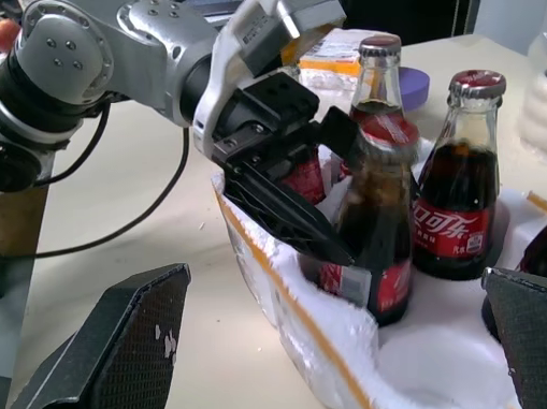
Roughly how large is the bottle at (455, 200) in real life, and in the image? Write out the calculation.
Actual size ≈ 12.8 cm
Opposite edges: (445, 278), (473, 70)
Size in the image = √((473 − 445)² + (278 − 70)²) = 210 px
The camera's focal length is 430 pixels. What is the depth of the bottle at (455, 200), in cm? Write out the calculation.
Distance = focal length × actual size / size in the image = 430 × 12.8 / 210 = 26.2 cm
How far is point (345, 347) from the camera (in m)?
0.200
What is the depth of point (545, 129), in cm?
49.4
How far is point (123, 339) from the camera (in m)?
0.067
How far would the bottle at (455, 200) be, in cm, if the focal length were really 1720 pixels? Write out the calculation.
Distance = focal length × actual size / size in the image = 1720 × 12.8 / 210 = 104.8 cm
